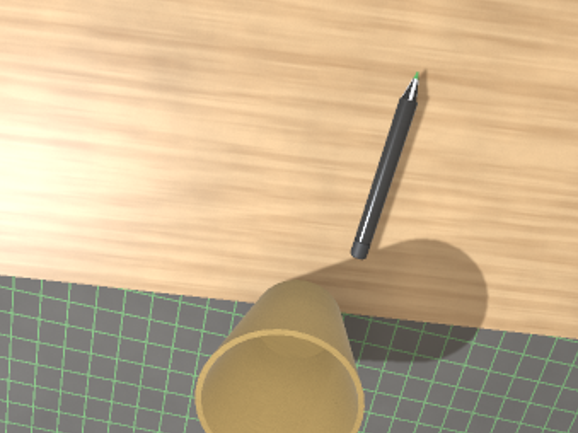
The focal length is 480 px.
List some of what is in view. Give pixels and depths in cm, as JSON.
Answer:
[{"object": "pen", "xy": [386, 169], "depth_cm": 27.8}, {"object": "cup", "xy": [283, 382], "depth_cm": 30.8}]

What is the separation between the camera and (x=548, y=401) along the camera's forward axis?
322 mm

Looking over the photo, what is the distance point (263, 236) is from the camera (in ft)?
1.020

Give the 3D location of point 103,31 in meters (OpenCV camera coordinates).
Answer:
(-0.102, -0.103, 0.288)

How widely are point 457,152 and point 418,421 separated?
19.5 centimetres

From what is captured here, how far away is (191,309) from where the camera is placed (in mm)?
333

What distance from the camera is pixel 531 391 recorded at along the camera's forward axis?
1.053 feet

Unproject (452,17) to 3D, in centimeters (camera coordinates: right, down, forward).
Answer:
(9.1, -11.0, 26.1)

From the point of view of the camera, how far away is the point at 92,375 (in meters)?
0.356

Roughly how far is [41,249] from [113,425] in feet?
0.453

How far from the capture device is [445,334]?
0.316 metres

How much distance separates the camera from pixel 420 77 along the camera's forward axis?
0.892 ft

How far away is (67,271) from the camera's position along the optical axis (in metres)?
0.334
